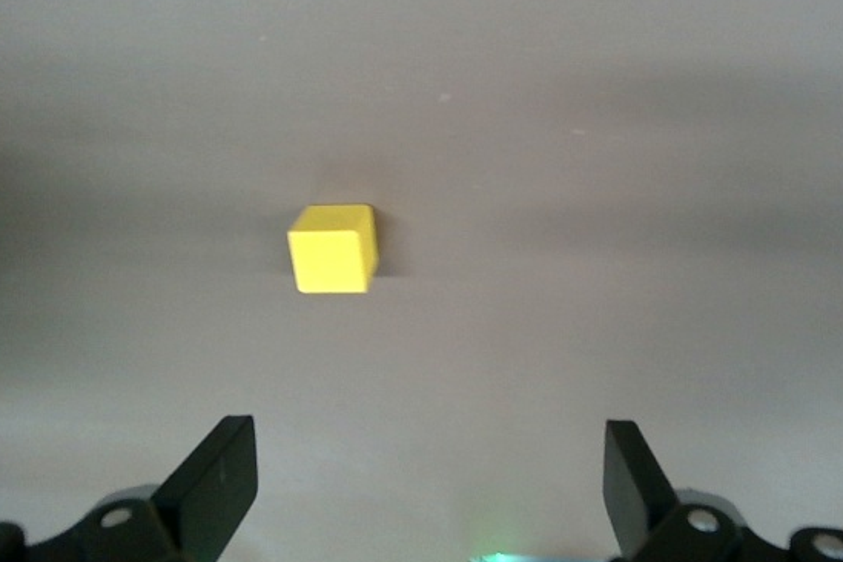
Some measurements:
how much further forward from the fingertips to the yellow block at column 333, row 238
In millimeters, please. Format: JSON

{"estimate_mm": 251}

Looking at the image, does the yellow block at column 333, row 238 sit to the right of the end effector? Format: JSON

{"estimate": false}

